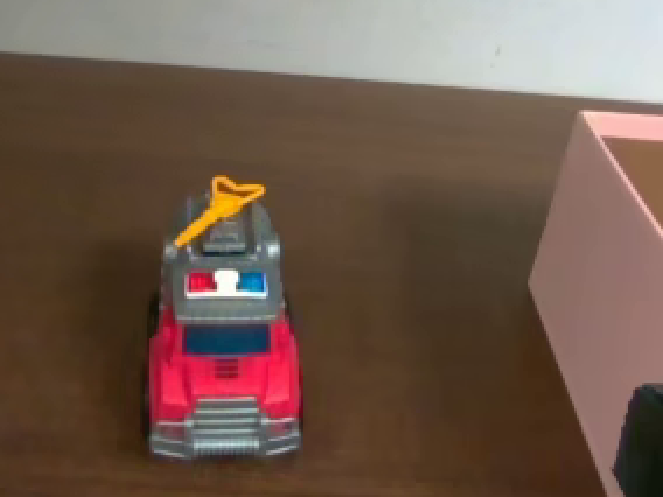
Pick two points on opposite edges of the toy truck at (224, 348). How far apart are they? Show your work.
Actual span: about 10.8 cm
Edge pixels: (224, 178), (224, 456)
Span in the image = 456 - 178 = 278 px
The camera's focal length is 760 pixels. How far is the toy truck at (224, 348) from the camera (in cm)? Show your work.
Depth = focal length * actual span / span in the image = 760 * 10.8 / 278 = 29.5 cm
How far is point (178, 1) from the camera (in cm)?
61.6
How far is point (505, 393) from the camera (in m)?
0.333
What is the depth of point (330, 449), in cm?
30.3
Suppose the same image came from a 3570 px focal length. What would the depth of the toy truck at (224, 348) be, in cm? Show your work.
Depth = focal length * actual span / span in the image = 3570 * 10.8 / 278 = 138.7 cm
